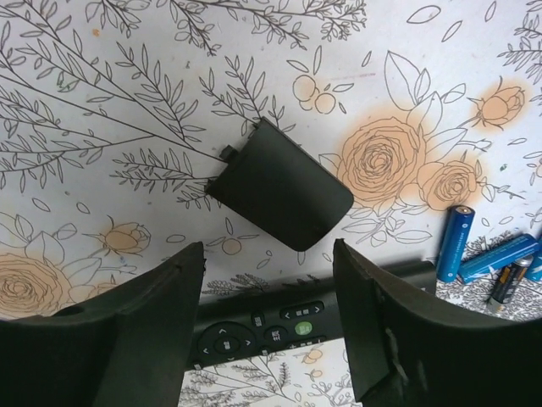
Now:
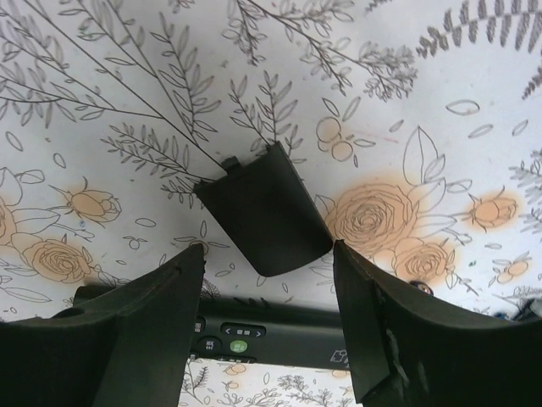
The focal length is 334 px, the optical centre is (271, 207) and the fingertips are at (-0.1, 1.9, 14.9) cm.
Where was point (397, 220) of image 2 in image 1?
[407, 150]
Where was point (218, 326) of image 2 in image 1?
[277, 313]
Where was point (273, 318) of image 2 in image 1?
[326, 289]
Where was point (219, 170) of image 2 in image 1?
[220, 163]
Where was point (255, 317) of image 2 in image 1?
[309, 294]
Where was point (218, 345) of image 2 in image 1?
[283, 333]
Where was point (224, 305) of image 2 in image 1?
[276, 293]
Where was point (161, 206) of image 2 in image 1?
[184, 218]
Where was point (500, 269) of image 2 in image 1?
[535, 162]
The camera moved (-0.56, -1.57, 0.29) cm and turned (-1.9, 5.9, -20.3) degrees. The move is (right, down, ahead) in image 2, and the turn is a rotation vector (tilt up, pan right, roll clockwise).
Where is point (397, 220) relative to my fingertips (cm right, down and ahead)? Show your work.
Match in image 1: (407, 150)
Lens distortion: small
With the camera's turn undone = (407, 150) rotated by (1.9, -5.9, 20.3) degrees = (382, 184)
Parallax in y = 184 - 220 = -36 px
Pixels from centre = 184 - 207 = -23 px
Depth = (focal length * move down - pixels from centre * move ahead) / parallax = (334 * (-1.57) - (-23) * 0.29) / (-36) = (-524.38 - (-6.67)) / (-36) = -517.71 / (-36) = 14.4 cm
Right of the camera = (x - centre x) * depth / focal length = (397 - 271) * 14.4 / 334 = 5.4 cm
Down from the camera = (y - centre y) * depth / focal length = (220 - 207) * 14.4 / 334 = 0.6 cm
Offset = (right, down, depth) - fingertips = (5.4, 0.6, 14.4) - (-0.1, 1.9, 14.9) = (5.5, -1.3, -0.5) cm
Between the fingers? no
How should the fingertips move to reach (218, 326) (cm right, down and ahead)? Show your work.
Match in image 1: (277, 313)
Lens distortion: small
With the camera's turn undone = (277, 313) rotated by (1.9, -5.9, 20.3) degrees = (208, 292)
Parallax in y = 292 - 326 = -34 px
Pixels from centre = 292 - 207 = 85 px
Depth = (focal length * move down - pixels from centre * move ahead) / parallax = (334 * (-1.57) - 85 * 0.29) / (-34) = (-524.38 - 24.65) / (-34) = -549.03 / (-34) = 16.1 cm
Right of the camera = (x - centre x) * depth / focal length = (218 - 271) * 16.1 / 334 = -2.6 cm
Down from the camera = (y - centre y) * depth / focal length = (326 - 207) * 16.1 / 334 = 5.7 cm
Offset = (right, down, depth) - fingertips = (-2.6, 5.7, 16.1) - (-0.1, 1.9, 14.9) = (-2.5, 3.8, 1.2) cm
Between the fingers? no
